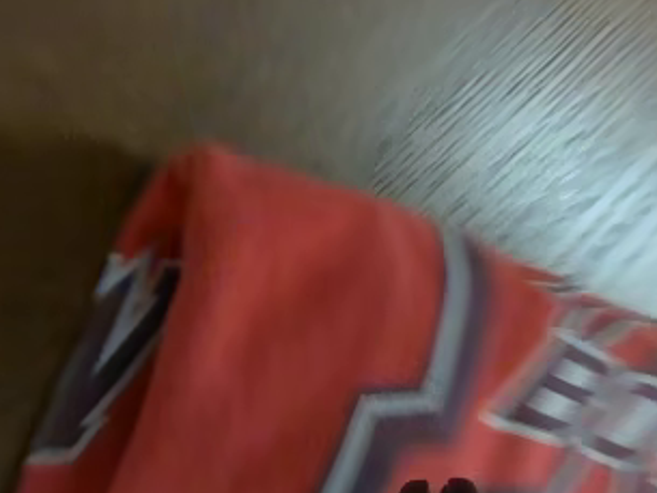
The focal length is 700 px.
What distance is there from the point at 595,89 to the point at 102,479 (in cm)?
15.5

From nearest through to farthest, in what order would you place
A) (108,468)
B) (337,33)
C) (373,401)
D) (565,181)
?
(373,401) → (108,468) → (337,33) → (565,181)

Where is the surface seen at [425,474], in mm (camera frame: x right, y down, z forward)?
(16, 38, 115)

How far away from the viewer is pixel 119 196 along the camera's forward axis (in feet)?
0.46

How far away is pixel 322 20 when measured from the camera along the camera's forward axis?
0.500 ft

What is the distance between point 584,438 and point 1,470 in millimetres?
110

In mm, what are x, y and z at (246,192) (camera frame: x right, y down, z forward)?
(-11, -8, 107)

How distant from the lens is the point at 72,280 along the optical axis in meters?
0.14

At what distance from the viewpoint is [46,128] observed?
0.13m

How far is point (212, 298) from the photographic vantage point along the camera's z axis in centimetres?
10.3

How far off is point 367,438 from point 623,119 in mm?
137

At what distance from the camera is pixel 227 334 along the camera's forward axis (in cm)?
10.4

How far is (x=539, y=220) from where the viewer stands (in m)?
0.19

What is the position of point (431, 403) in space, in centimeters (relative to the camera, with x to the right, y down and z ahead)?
(1.7, 2.6, 11.5)

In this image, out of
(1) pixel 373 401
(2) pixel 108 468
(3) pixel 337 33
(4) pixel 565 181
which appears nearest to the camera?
(1) pixel 373 401

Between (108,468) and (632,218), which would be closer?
(108,468)

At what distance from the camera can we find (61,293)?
13.9 centimetres

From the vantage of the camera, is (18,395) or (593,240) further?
(593,240)

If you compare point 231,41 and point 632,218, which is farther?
point 632,218

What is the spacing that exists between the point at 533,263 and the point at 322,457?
4.04 inches

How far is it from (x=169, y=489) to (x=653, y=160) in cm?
17.2

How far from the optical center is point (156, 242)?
13.5 centimetres
